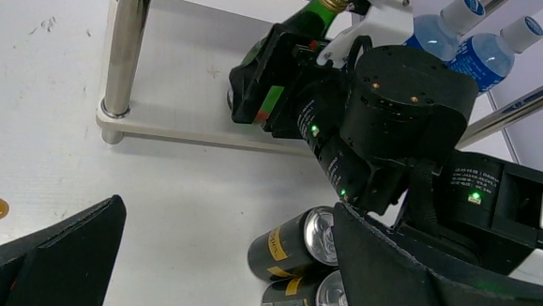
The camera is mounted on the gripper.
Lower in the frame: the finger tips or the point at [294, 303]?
The point at [294, 303].
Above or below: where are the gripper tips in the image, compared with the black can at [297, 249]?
Above.
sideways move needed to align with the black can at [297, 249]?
Right by 5.6 centimeters.
